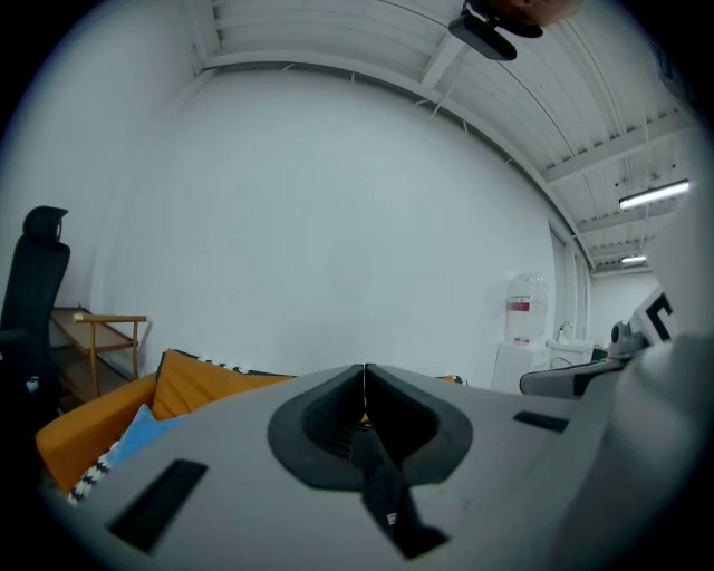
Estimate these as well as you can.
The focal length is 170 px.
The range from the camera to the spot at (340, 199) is 72 cm.
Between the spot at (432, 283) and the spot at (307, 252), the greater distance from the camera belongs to the spot at (432, 283).
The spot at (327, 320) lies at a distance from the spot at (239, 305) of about 37 cm.
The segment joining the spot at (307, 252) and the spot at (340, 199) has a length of 29 cm.
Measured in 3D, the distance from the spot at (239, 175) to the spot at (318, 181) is 38 cm.
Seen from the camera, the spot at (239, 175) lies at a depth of 61 cm.
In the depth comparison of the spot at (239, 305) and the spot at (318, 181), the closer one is the spot at (239, 305).
